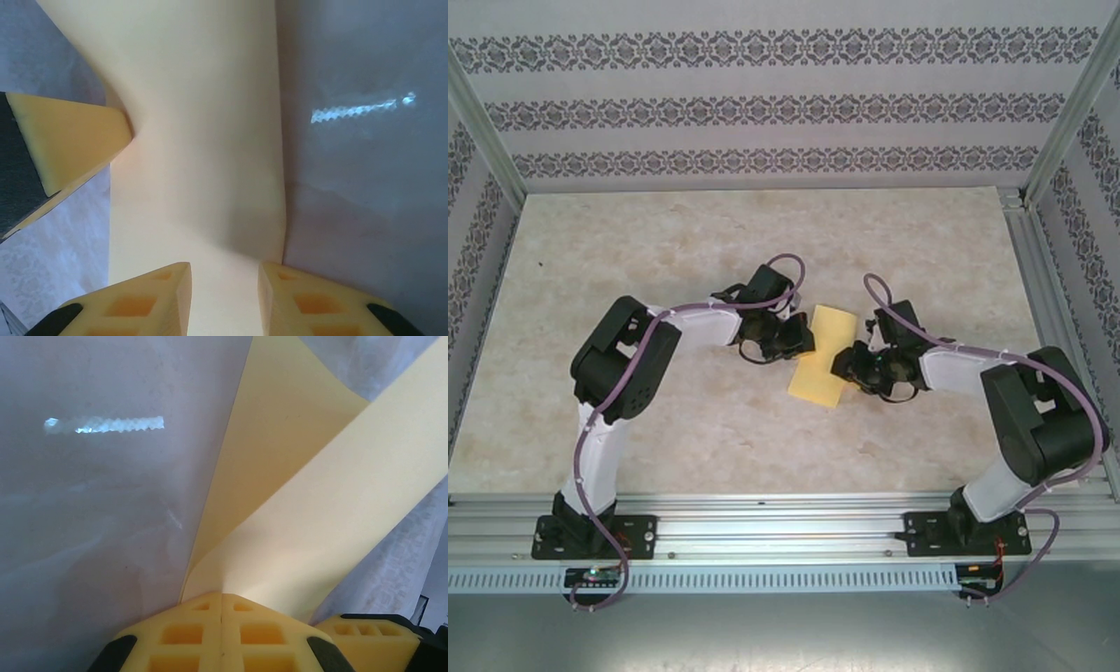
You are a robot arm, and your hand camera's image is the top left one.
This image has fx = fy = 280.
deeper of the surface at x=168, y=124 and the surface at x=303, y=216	the surface at x=168, y=124
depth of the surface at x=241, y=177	0.086 metres
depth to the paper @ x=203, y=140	0.091 metres
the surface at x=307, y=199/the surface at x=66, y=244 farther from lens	the surface at x=66, y=244
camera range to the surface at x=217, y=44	0.078 metres
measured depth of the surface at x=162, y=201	0.115 metres
